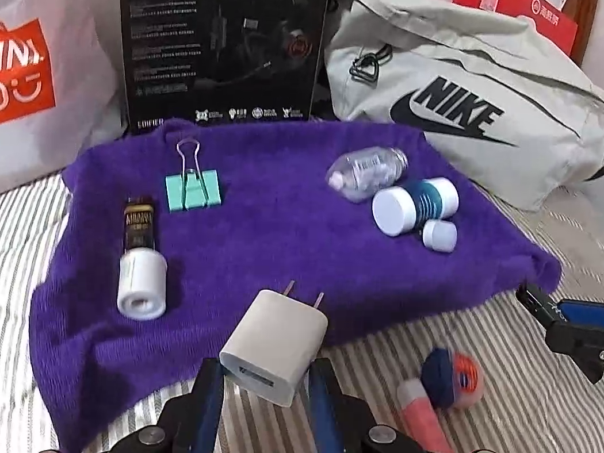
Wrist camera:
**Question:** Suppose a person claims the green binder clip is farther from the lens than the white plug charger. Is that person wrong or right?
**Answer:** right

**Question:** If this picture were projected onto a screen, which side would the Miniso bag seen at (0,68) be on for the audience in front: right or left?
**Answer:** left

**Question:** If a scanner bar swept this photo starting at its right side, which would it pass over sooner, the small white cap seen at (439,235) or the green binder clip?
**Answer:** the small white cap

